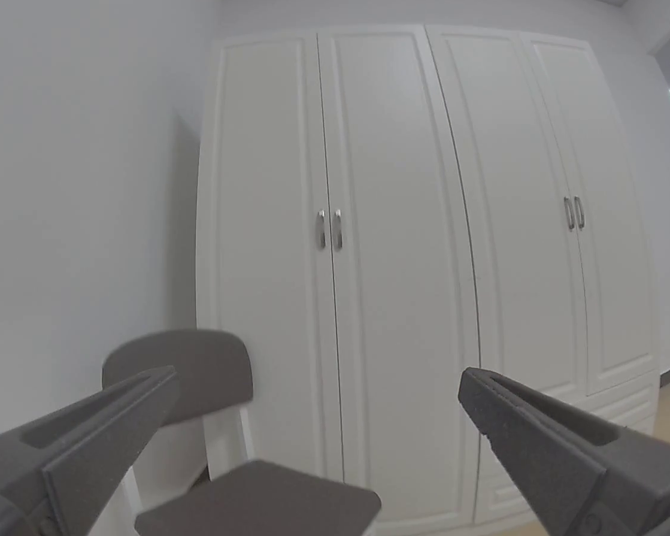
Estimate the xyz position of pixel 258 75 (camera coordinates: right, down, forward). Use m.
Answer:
(-0.251, -0.628, 0.882)

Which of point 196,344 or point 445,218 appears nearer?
point 196,344

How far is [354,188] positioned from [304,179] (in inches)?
5.71

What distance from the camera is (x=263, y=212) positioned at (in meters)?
0.857

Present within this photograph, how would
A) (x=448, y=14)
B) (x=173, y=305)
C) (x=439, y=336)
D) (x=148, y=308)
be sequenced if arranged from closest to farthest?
(x=439, y=336), (x=148, y=308), (x=173, y=305), (x=448, y=14)

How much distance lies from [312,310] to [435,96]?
30.06 inches

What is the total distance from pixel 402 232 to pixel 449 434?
23.49 inches

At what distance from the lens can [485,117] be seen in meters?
0.874

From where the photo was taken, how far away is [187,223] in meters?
1.217

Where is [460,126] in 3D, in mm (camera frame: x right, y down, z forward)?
(398, -431, 872)

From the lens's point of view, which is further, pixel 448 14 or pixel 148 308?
pixel 448 14

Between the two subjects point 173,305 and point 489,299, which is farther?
point 173,305

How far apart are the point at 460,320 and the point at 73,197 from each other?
3.475 ft

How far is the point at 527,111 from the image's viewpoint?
0.875m

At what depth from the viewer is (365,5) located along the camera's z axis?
4.884 feet

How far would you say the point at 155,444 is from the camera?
0.859 m

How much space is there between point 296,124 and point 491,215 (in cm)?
64.6

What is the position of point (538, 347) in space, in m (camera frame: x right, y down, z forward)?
(0.607, 0.253, 0.840)

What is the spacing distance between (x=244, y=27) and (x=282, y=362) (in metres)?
1.855

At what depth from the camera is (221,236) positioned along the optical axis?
852mm

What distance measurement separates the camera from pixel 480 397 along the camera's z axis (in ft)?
0.284

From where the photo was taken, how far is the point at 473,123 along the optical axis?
87.3cm

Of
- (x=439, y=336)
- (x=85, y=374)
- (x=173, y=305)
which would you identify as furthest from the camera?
(x=173, y=305)
